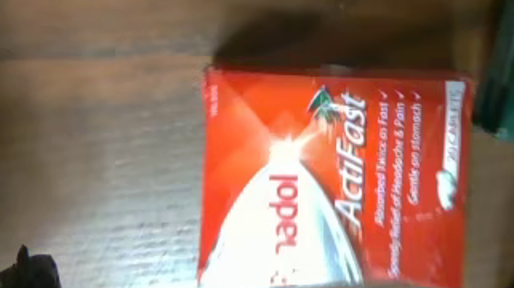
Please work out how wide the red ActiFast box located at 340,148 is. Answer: 8.1 cm.
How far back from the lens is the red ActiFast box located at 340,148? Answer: 16.0 cm.
